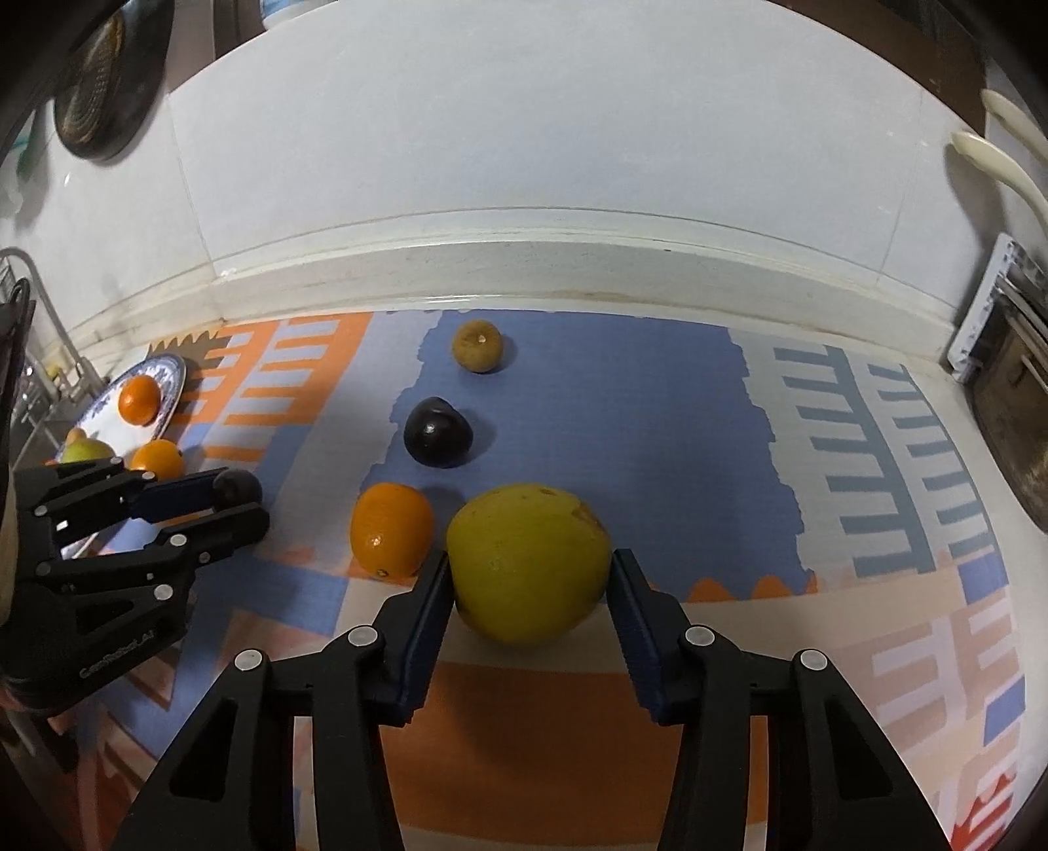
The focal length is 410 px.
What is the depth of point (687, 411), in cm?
19.2
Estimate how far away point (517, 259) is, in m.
0.25
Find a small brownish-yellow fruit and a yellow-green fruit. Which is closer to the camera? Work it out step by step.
Small brownish-yellow fruit: at (478, 341), depth ≈ 19.9 cm
Yellow-green fruit: at (529, 554), depth ≈ 9.7 cm
Compare the depths: 9.7 < 19.9
Closer to the camera: yellow-green fruit
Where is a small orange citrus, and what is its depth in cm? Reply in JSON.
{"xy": [391, 524], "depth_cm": 12.7}
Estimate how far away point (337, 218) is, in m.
0.24
